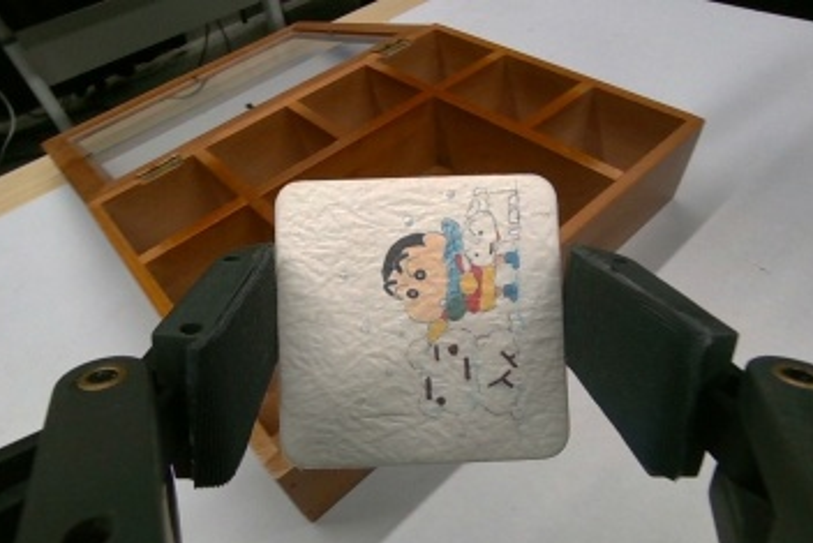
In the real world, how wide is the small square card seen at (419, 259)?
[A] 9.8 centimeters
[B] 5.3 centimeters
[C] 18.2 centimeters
B
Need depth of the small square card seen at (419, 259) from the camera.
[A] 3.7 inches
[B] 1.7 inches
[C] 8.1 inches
A
